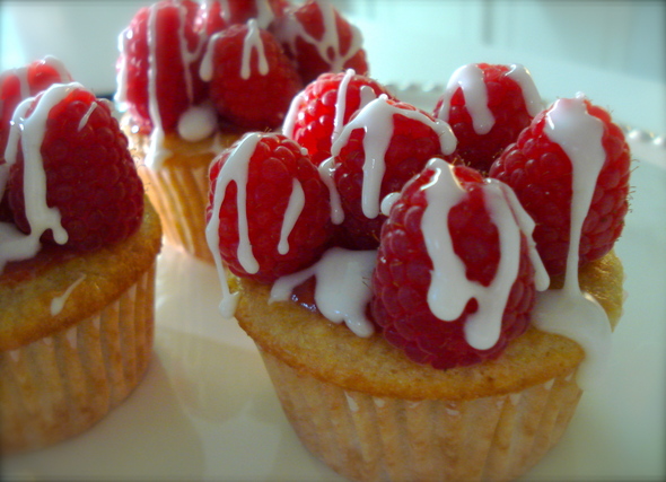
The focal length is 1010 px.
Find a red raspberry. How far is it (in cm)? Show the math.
Location: (419, 271)
Edges: (441, 163), (450, 366)
Apparent size = √((450 − 441)² + (366 − 163)²) = 203 px
Physical size ≈ 2.9 cm
Depth = focal length × physical size ÷ apparent size = 1010 × 2.9 ÷ 203 = 14.4 cm
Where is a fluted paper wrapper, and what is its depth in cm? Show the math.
Location: (181, 204)
Edges: (165, 165), (202, 260)
Apparent size = √((202 − 165)² + (260 − 165)²) = 102 px
Physical size ≈ 2.4 cm
Depth = focal length × physical size ÷ apparent size = 1010 × 2.4 ÷ 102 = 23.8 cm
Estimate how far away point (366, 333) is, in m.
0.160
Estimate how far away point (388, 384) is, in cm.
15.8
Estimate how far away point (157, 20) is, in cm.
22.3
